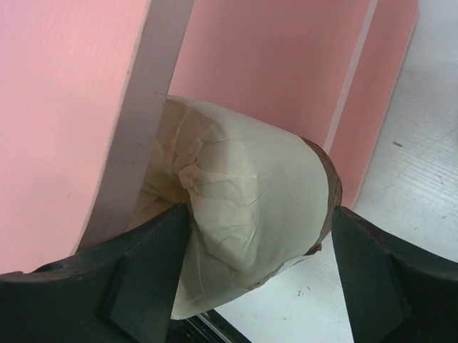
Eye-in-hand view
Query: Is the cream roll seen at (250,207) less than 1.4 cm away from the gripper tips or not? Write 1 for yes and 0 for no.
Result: 0
